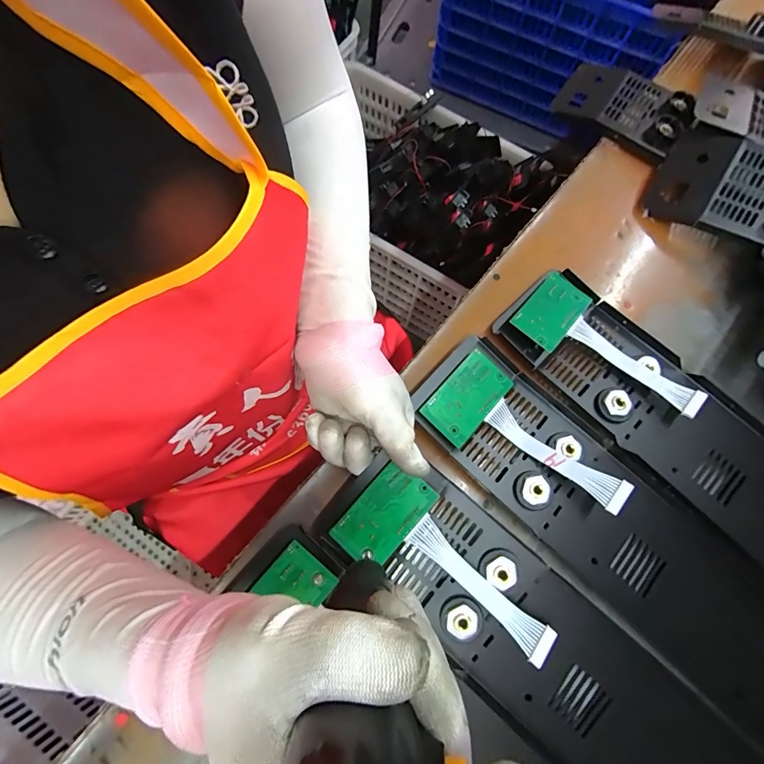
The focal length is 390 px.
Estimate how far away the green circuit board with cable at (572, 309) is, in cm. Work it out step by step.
Opposite edges: (535, 290), (692, 418)
Actual size ≈ 17.7 cm
Apparent size = √((692 - 535)² + (418 - 290)²) = 203 px
Distance = focal length · actual size / apparent size = 390 · 17.7 / 203 = 34.0 cm
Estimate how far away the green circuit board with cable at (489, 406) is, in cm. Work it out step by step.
Opposite edges: (453, 368), (616, 516)
Actual size ≈ 17.5 cm
Apparent size = √((616 - 453)² + (516 - 368)²) = 220 px
Distance = focal length · actual size / apparent size = 390 · 17.5 / 220 = 31.0 cm
